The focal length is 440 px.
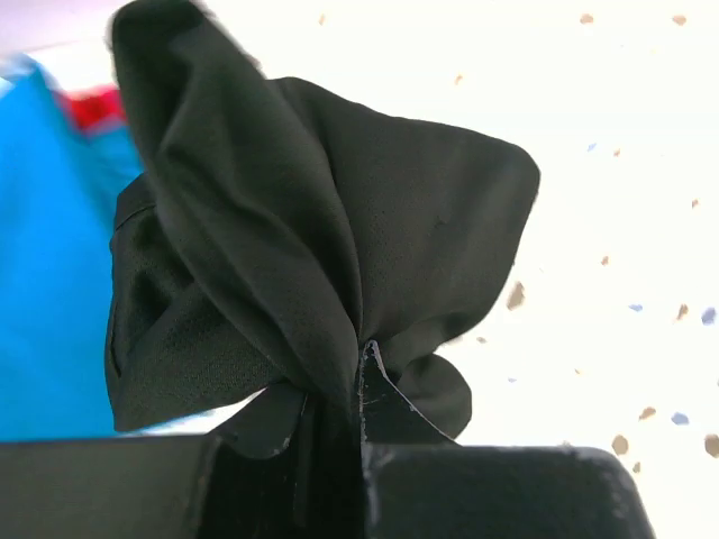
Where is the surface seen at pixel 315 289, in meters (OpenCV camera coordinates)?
(-0.012, 0.004, 0.099)

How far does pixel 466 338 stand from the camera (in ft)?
1.077

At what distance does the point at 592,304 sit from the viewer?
32.8cm

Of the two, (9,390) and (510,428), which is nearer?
(9,390)

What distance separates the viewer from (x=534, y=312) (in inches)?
12.92

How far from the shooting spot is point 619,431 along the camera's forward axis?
32.8cm

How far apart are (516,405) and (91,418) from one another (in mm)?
285

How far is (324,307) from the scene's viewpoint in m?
0.099

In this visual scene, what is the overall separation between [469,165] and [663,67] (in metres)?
0.278

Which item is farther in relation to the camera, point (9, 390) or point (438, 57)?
point (438, 57)

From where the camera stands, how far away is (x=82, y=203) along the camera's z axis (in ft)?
0.807

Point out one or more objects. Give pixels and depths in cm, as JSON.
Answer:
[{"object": "black t-shirt", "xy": [337, 225], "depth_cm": 10.9}]

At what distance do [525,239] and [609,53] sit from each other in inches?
6.14

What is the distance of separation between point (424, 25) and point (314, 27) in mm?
83

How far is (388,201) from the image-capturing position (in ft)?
0.450

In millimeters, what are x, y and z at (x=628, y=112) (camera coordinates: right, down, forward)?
(198, -122, 328)

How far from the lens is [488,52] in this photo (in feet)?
1.077

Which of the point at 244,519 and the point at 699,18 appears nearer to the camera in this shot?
the point at 244,519
